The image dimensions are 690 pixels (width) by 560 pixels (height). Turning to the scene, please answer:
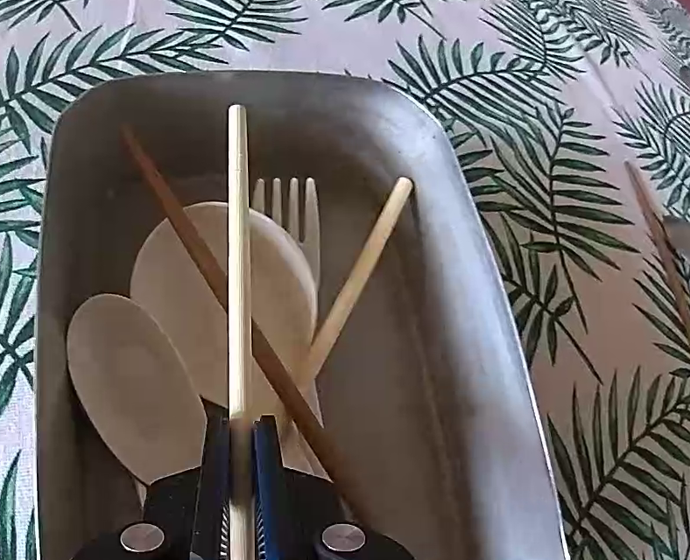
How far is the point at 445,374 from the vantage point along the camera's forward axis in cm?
18.0

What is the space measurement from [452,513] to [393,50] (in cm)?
23.1

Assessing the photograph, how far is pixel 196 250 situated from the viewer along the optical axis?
149 mm

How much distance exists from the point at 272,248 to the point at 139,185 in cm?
5.4

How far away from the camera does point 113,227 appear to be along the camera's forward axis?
16.3 centimetres

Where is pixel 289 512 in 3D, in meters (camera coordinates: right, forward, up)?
(-0.008, 0.085, -0.039)

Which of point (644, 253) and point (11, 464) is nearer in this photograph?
point (11, 464)

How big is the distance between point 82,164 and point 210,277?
0.05 m

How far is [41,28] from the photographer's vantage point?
225mm

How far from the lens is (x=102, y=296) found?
14.0cm

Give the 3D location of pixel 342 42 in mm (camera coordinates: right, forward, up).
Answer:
(3, 270, 127)

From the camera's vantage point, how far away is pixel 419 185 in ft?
0.61

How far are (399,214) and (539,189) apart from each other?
0.11 metres

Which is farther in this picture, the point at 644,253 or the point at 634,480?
the point at 644,253

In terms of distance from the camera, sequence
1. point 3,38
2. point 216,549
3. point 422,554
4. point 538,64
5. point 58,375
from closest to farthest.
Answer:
1. point 216,549
2. point 58,375
3. point 422,554
4. point 3,38
5. point 538,64

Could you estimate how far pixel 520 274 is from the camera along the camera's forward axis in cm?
22.4

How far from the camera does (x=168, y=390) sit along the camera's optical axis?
0.465 feet

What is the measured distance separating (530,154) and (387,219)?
12.4 cm

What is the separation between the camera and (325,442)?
14.4 centimetres

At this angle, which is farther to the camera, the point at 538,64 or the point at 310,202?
the point at 538,64

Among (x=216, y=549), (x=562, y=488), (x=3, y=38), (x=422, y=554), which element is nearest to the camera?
(x=216, y=549)

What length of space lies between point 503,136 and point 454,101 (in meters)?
0.03

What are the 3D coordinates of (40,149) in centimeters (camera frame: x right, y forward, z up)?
(-12.1, 18.9, 5.5)
